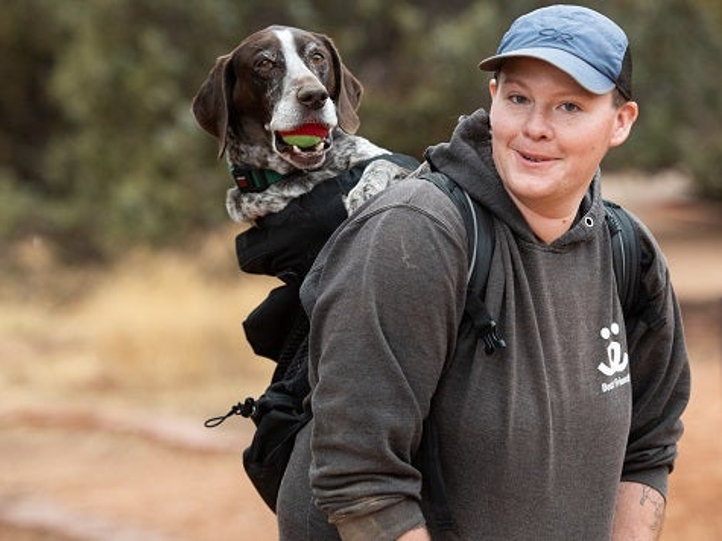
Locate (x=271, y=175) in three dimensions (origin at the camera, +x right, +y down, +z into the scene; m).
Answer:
(-0.18, -0.19, 5.06)

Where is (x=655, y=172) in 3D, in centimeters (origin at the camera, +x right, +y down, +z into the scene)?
(375, -125, 3278)

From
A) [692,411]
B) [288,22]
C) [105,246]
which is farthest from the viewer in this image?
[105,246]

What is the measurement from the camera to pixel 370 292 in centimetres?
383

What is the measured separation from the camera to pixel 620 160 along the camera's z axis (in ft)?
98.7

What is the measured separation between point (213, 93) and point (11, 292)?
92.7ft

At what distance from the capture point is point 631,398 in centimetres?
453

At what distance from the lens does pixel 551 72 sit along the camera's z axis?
4.11 meters

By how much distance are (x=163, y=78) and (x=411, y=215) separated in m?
21.7

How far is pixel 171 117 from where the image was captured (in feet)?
87.8

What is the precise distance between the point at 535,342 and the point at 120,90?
75.0 feet

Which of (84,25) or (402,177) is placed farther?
(84,25)

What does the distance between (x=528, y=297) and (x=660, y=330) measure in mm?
682

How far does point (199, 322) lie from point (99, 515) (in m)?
8.08

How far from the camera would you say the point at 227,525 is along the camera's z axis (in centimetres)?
1335

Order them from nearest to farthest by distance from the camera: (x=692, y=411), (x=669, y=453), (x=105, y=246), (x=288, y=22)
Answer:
(x=669, y=453) → (x=692, y=411) → (x=288, y=22) → (x=105, y=246)

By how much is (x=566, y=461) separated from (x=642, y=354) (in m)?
0.62

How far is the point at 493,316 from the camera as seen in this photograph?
3.94m

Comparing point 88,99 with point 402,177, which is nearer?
point 402,177

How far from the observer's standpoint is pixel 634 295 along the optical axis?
459cm

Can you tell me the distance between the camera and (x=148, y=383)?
20548mm

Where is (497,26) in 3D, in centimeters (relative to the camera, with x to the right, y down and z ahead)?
(131, -234, 2477)

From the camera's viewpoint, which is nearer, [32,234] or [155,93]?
[155,93]
